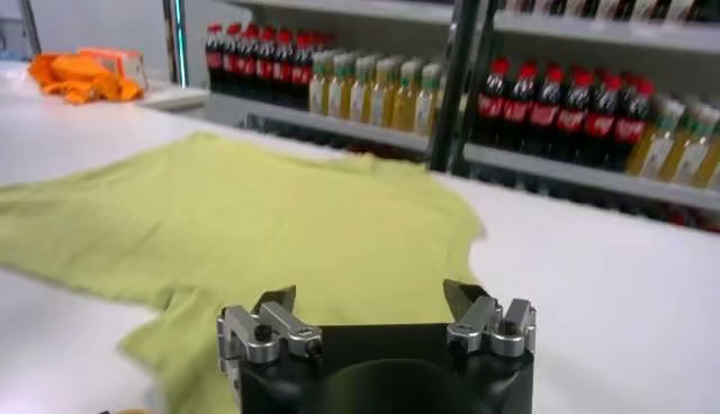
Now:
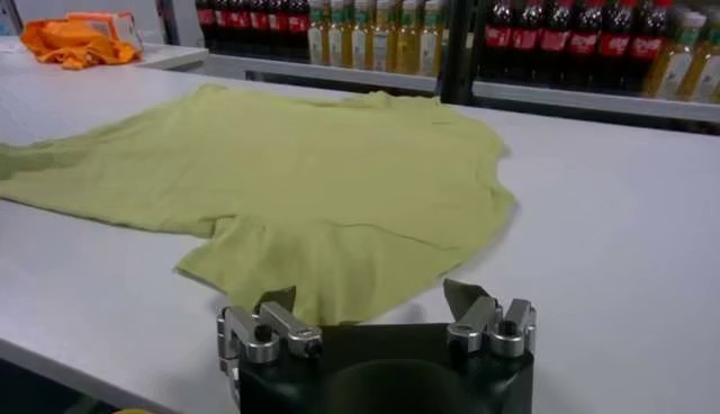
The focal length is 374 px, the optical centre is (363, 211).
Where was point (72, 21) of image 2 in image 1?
[81, 58]
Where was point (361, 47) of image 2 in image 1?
[359, 103]
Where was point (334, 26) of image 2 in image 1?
[335, 80]
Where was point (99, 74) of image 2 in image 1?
[98, 111]
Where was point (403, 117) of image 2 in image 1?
[385, 185]
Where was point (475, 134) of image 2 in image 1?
[453, 210]
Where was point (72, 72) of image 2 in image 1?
[72, 107]
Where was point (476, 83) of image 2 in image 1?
[467, 146]
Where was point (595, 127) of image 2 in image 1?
[573, 211]
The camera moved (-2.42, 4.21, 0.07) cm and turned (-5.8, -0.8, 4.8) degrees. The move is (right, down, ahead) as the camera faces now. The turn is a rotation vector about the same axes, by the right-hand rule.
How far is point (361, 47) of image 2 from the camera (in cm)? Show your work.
Match in image 1: (359, 103)
Lens distortion: small
Corrected for the turn = (359, 103) rotated by (5.8, 0.8, -4.8) degrees = (353, 61)
Parallax in y = 61 − 47 = 14 px
Pixels from centre = 61 − 211 = -150 px
Depth = (focal length × move down − pixels from centre × move ahead) / parallax = (374 × 4.21 − (-150) × 0.07) / 14 = (1574.54 − (-10.5)) / 14 = 1585.04 / 14 = 113.2 cm
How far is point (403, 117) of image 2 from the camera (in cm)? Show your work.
Match in image 1: (385, 185)
Lens distortion: small
Corrected for the turn = (385, 185) rotated by (5.8, 0.8, -4.8) degrees = (387, 145)
Parallax in y = 145 − 117 = 28 px
Pixels from centre = 145 − 211 = -66 px
Depth = (focal length × move down − pixels from centre × move ahead) / parallax = (374 × 4.21 − (-66) × 0.07) / 28 = (1574.54 − (-4.62)) / 28 = 1579.16 / 28 = 56.4 cm
